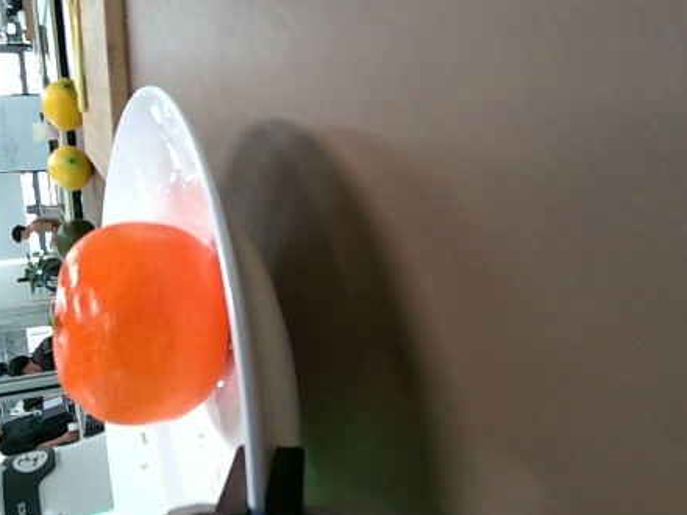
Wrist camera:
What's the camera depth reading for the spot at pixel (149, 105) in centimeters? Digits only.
21.3
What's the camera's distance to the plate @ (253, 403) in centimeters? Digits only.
12.9
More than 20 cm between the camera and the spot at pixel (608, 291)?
No
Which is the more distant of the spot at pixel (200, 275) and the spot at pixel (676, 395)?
spot at pixel (200, 275)
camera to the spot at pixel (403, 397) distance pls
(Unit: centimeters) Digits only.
15.1
